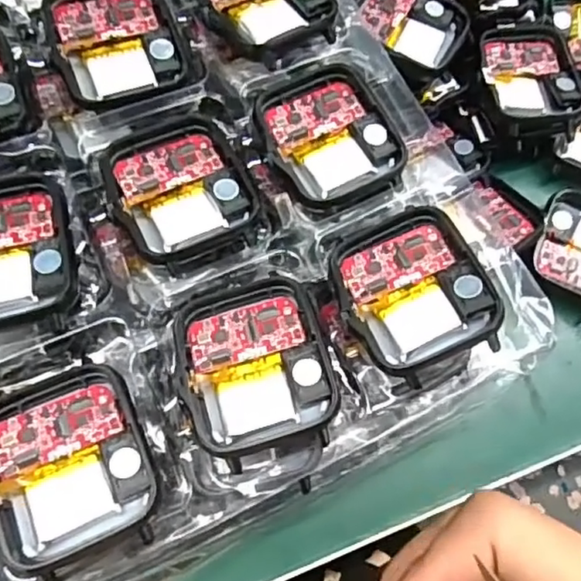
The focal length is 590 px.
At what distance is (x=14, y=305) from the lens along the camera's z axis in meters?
0.155

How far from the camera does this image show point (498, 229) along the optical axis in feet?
0.736

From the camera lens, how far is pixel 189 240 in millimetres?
169

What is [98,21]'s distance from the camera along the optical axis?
0.190 metres

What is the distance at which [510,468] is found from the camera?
0.205 m

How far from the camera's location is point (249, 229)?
169 millimetres

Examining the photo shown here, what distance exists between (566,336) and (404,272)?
0.324 feet

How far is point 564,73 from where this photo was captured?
231 millimetres

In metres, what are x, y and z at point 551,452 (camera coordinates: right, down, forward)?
(0.094, 0.058, 0.209)

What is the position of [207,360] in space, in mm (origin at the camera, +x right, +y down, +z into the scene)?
(-22, 18, 155)

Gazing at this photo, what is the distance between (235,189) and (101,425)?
2.94 inches

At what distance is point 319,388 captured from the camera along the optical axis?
0.485 feet

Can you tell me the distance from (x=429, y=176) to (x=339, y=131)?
0.060 meters

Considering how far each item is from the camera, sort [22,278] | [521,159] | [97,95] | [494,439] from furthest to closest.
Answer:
[521,159] > [494,439] > [97,95] > [22,278]

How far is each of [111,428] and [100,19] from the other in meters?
0.127

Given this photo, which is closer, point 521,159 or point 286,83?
point 286,83

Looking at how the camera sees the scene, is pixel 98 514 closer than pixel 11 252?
Yes

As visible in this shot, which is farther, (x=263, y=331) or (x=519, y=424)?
(x=519, y=424)

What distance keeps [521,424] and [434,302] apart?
0.082 metres

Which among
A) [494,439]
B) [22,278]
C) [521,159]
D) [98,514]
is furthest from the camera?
[521,159]

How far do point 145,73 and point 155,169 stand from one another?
36mm

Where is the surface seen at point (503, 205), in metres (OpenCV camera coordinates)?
(0.083, -0.033, 0.228)

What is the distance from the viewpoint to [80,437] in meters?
0.146
